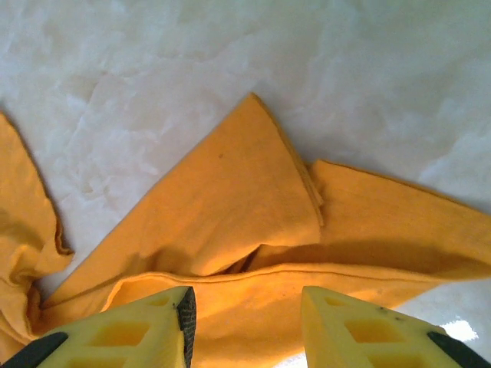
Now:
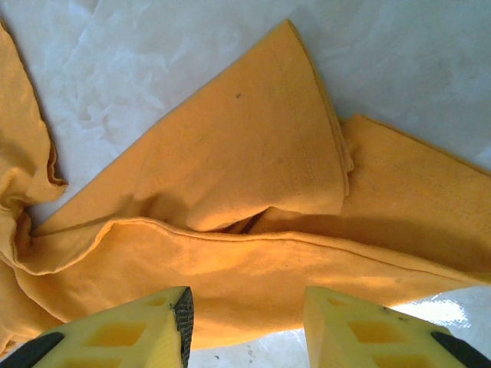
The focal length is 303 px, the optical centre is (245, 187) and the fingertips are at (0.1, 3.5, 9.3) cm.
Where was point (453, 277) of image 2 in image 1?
[422, 280]
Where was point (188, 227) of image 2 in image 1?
[193, 274]
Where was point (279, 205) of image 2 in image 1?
[268, 241]
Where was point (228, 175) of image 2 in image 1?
[221, 223]
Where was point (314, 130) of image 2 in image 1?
[286, 176]
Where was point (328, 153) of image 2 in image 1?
[301, 193]
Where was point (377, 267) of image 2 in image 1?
[358, 283]
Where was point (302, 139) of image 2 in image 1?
[278, 185]
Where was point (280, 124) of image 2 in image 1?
[258, 175]
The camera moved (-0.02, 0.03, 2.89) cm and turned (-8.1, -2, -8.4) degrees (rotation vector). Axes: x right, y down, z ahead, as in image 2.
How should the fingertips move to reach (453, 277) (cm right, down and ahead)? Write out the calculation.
Match in image 1: (422, 280)
Lens distortion: small
Without the rotation = (422, 280) rotated by (8.1, 2, 8.4) degrees = (417, 261)
Parallax in x = 417 − 453 = -36 px
Pixels from centre = 417 − 245 = 172 px
Depth = (focal length × move right − pixels from centre × move ahead) ÷ parallax = (303 × (-0.02) − 172 × 2.89) ÷ (-36) = (-6.06 − 497.08) ÷ (-36) = -503.14 ÷ (-36) = 14.0 cm
Right of the camera = (x − centre x) × depth ÷ focal length = (453 − 245) × 14.0 ÷ 303 = 9.6 cm
Down from the camera = (y − centre y) × depth ÷ focal length = (277 − 187) × 14.0 ÷ 303 = 4.2 cm
From the fingertips = (right, down, depth) − fingertips = (9.6, 4.2, 14.0) − (0.1, 3.5, 9.3) = (9.5, 0.7, 4.7) cm
Between the fingers? no
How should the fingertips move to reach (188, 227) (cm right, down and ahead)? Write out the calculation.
Match in image 1: (193, 274)
Lens distortion: small
Without the rotation = (193, 274) rotated by (8.1, 2, 8.4) degrees = (196, 222)
Parallax in x = 196 − 188 = 8 px, too small to triangulate
Depth by eye ≈ 17.7 cm
Right of the camera = (x − centre x) × depth ÷ focal length = (188 − 245) × 17.7 ÷ 303 = -3.3 cm
Down from the camera = (y − centre y) × depth ÷ focal length = (227 − 187) × 17.7 ÷ 303 = 2.3 cm
From the fingertips = (right, down, depth) − fingertips = (-3.3, 2.3, 17.7) − (0.1, 3.5, 9.3) = (-3.4, -1.2, 8.4) cm
Between the fingers? no
